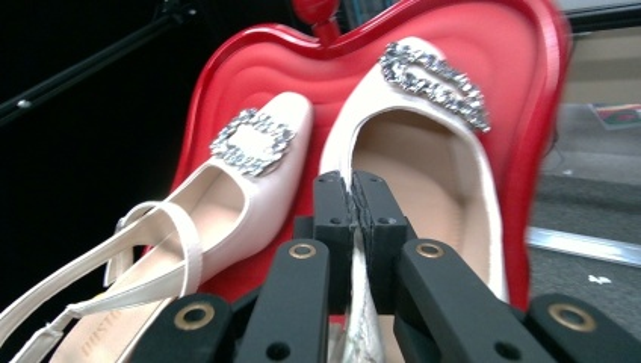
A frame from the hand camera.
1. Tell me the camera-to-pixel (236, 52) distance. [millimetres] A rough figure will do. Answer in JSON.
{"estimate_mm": 296}
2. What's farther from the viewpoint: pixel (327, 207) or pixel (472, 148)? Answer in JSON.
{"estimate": "pixel (472, 148)"}
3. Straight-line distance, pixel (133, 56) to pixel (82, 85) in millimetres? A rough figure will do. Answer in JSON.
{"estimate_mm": 175}
